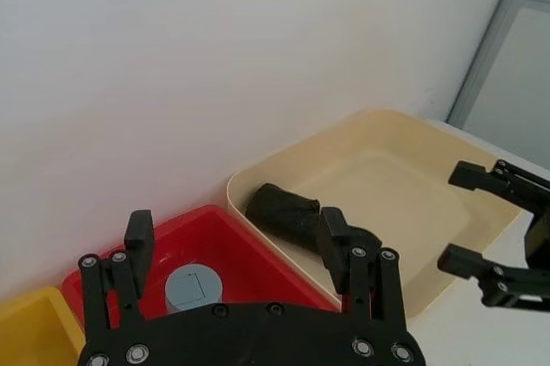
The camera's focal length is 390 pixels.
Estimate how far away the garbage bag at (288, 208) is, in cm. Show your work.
Actual size ≈ 5.8 cm
Edge pixels: (278, 237), (294, 193)
Apparent size = √((294 − 278)² + (237 − 193)²) = 47 px
Distance from the camera = focal length × actual size / apparent size = 390 × 5.8 / 47 = 48.1 cm
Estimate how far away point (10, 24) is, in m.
0.248
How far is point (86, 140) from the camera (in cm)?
32.6
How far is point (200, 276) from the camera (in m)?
0.353
